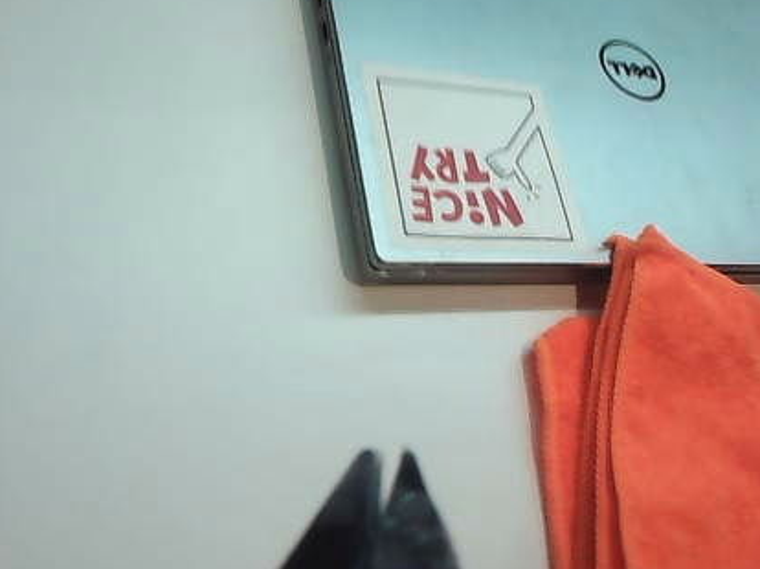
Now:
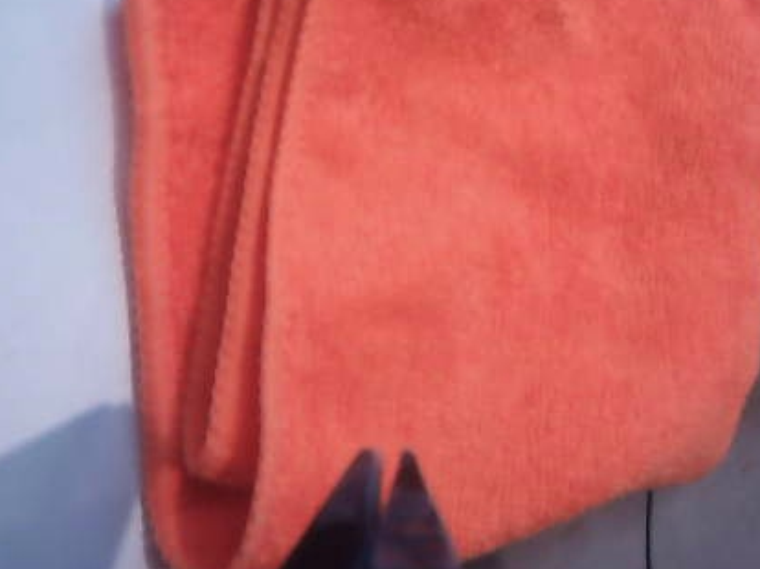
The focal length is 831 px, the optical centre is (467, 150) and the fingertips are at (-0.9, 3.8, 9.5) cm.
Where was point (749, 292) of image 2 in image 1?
out of view
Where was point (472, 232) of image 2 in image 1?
[717, 486]
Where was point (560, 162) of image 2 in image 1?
out of view
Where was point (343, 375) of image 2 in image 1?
[658, 552]
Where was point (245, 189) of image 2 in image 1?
[596, 444]
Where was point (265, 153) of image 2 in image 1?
[604, 426]
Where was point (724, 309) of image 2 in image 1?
out of view
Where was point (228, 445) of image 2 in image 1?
out of view
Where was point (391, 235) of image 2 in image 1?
[673, 479]
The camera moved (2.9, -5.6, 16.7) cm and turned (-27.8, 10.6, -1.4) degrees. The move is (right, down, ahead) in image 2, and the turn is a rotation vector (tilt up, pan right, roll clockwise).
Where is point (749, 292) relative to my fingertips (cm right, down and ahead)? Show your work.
In image 1: out of view, so can't triangulate
Estimated depth ~ 22.9 cm
Right of the camera = (x - centre x) * depth / focal length = (749 - 467) * 22.9 / 831 = 7.8 cm
Down from the camera = (y - centre y) * depth / focal length = (292 - 150) * 22.9 / 831 = 3.9 cm
Offset = (right, down, depth) - fingertips = (7.8, 3.9, 22.9) - (-0.9, 3.8, 9.5) = (8.7, 0.1, 13.4) cm
Between the fingers? no
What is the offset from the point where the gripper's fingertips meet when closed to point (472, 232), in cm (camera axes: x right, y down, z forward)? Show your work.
In image 1: (717, 486)
Lens distortion: small
Without the rotation = (717, 486) rotated by (27.8, -10.6, 1.4) degrees = (540, 64)
Shift in y = 64 - 232 = -168 px
Pixels from centre = 64 - 150 = -86 px
Depth = (focal length * move down - pixels from centre * move ahead) / shift = (831 * (-5.6) - (-86) * 16.7) / (-168) = (-4653.6 - (-1436.2)) / (-168) = -3217.4 / (-168) = 19.2 cm
Right of the camera = (x - centre x) * depth / focal length = (472 - 467) * 19.2 / 831 = 0.1 cm
Down from the camera = (y - centre y) * depth / focal length = (232 - 150) * 19.2 / 831 = 1.9 cm
Offset = (right, down, depth) - fingertips = (0.1, 1.9, 19.2) - (-0.9, 3.8, 9.5) = (1.0, -1.9, 9.7) cm
Between the fingers? no
